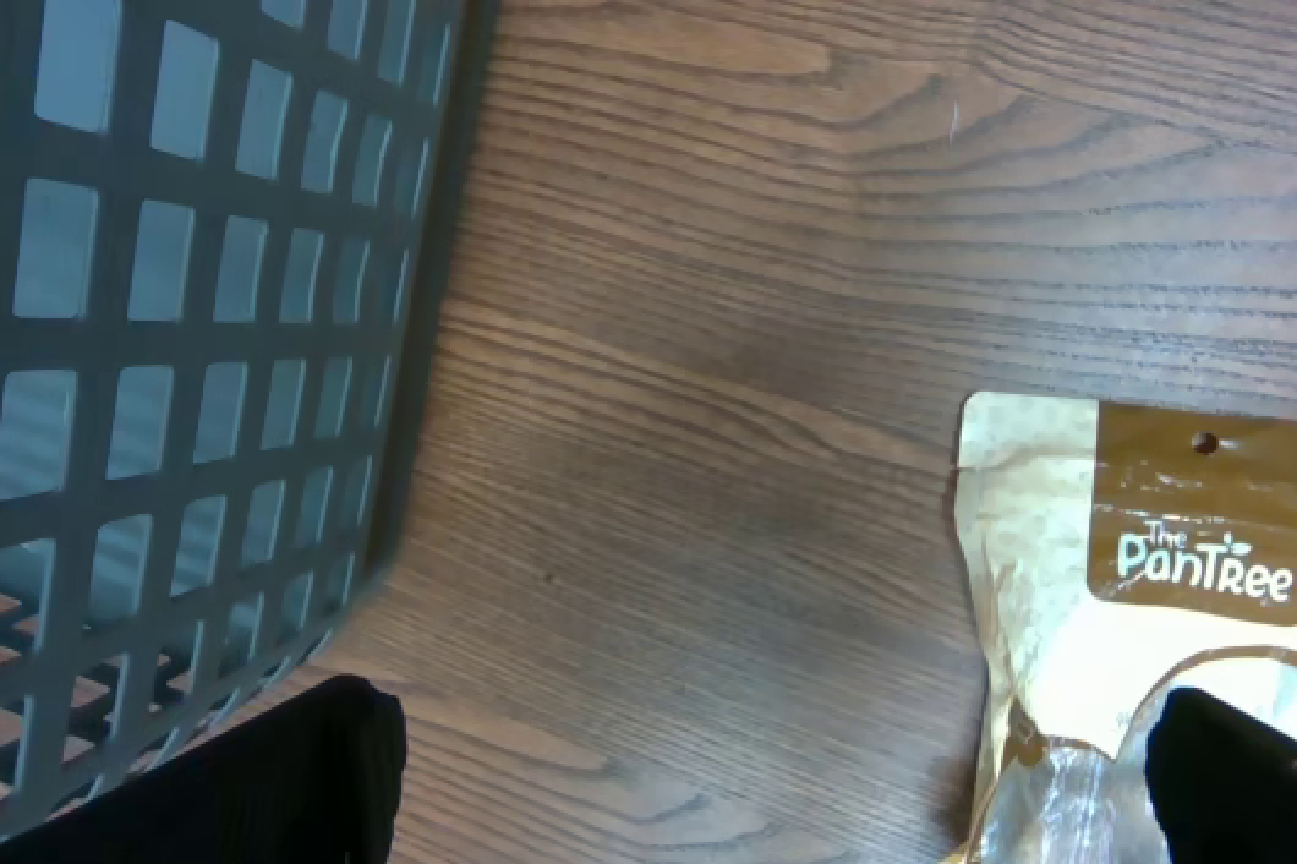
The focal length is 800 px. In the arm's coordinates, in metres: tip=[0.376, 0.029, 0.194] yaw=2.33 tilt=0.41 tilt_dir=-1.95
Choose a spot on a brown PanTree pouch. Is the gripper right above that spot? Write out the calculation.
Brown PanTree pouch: pixel (1212, 551)
Where the gripper would land: (863, 490)
Gap right in the picture ≈ 0.111 m
Gap up in the picture ≈ -0.011 m
Picture right, in the arm's axes = (cos(yaw), sin(yaw)) = (cos(2.33), sin(2.33)) = (-0.688, 0.725)
Picture up, in the arm's axes = (-sin(yaw), cos(yaw)) = (-0.725, -0.688)
Move = gap right * picture right + gap up * picture up = 0.111 * (-0.688, 0.725) + (-0.011) * (-0.725, -0.688) = (-0.068, 0.088) m
Target = tip + move = (0.376, 0.029) + (-0.068, 0.088) = (0.308, 0.117) m
Distance to move = sqrt((-0.068)^2 + 0.088^2) = 0.111 m
Lined up (within 0.02 m)? 0.111 >= 0.02, so no
